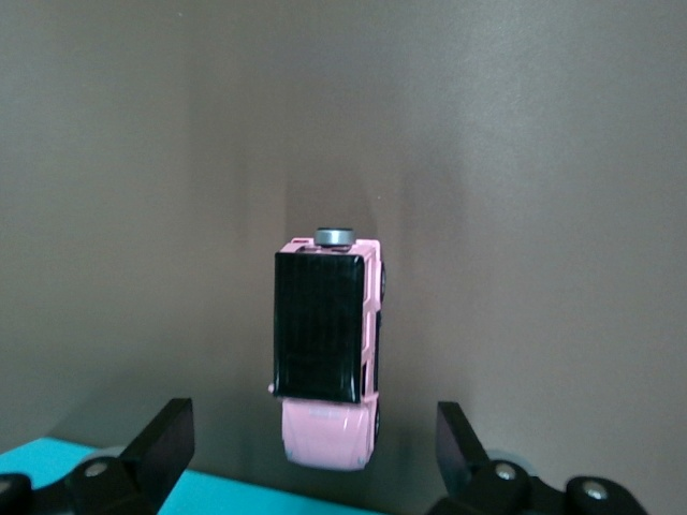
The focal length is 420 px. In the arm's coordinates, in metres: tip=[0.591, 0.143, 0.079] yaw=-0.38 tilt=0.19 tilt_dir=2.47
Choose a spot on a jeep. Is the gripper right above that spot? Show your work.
Jeep: pixel (324, 359)
Where the gripper would land: (331, 387)
Error right in the picture ≈ -0.003 m
Error up in the picture ≈ 0.013 m
Picture right, in the arm's axes = (cos(yaw), sin(yaw)) = (cos(-0.38), sin(-0.38)) = (0.929, -0.371)
Picture up, in the arm's axes = (-sin(yaw), cos(yaw)) = (0.371, 0.929)
Move = error right · picture right + error up · picture up = -0.003 · (0.929, -0.371) + 0.013 · (0.371, 0.929) = (0.002, 0.013) m
Goal = tip + move = (0.591, 0.143) + (0.002, 0.013) = (0.593, 0.156) m
Distance to move = √(0.002² + 0.013²) = 0.013 m
Lined up (within 0.02 m)? 0.013 < 0.02, so yes
